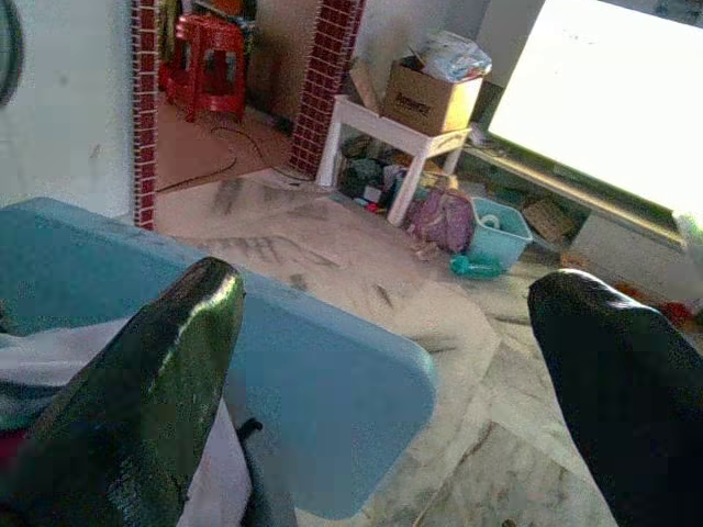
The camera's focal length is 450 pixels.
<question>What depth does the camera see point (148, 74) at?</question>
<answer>About 110.7 cm</answer>
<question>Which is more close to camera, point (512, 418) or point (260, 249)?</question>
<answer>Point (512, 418)</answer>
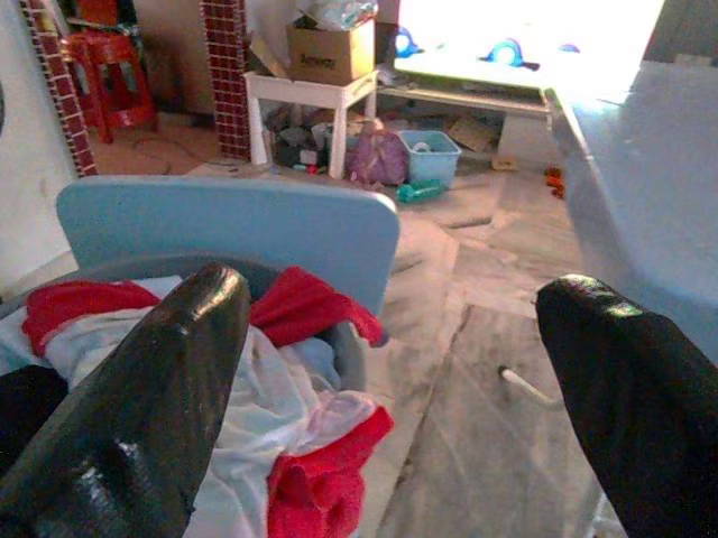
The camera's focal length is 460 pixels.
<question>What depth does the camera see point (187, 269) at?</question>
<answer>About 46.8 cm</answer>
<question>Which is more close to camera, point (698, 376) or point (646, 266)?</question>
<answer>Point (698, 376)</answer>
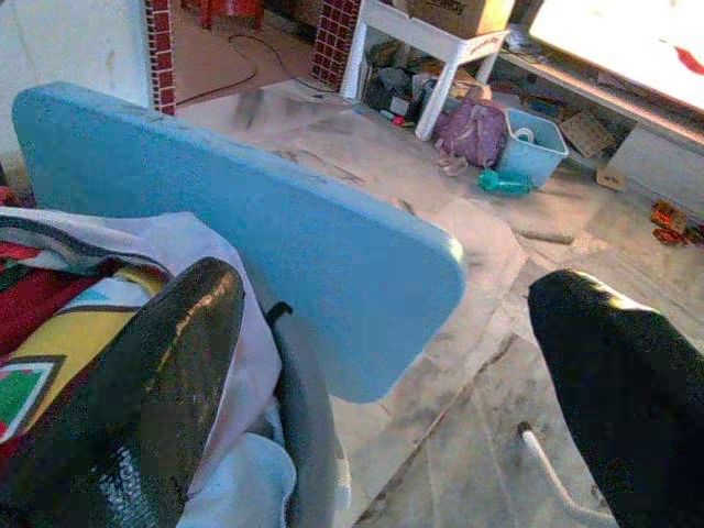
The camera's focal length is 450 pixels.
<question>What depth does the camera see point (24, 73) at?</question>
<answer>About 93.6 cm</answer>
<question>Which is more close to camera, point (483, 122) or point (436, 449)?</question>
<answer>Point (436, 449)</answer>
